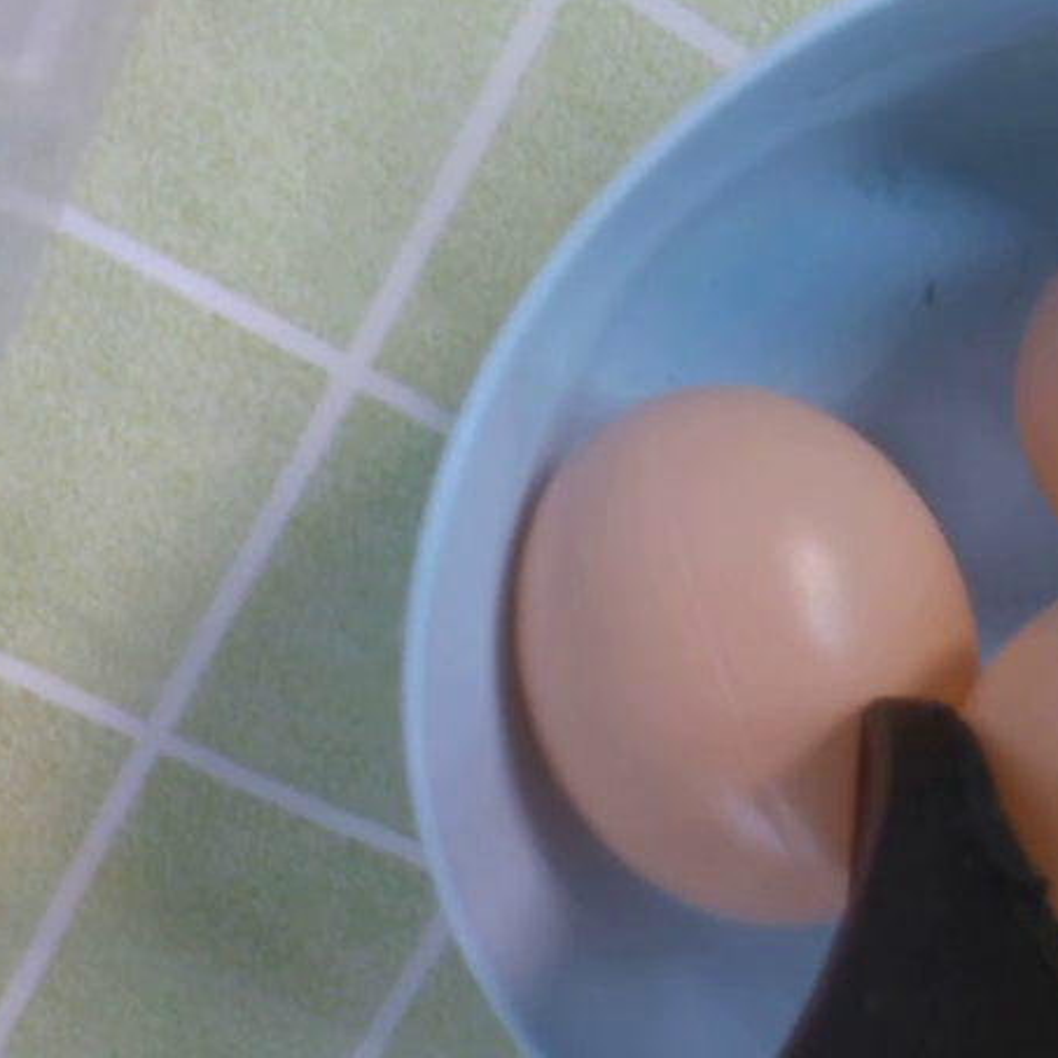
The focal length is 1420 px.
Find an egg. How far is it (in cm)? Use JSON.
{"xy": [743, 636], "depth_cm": 11.8}
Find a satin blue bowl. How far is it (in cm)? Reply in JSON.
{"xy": [496, 524], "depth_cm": 12.3}
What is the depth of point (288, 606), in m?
0.159
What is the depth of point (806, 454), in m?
0.125
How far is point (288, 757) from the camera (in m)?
0.164
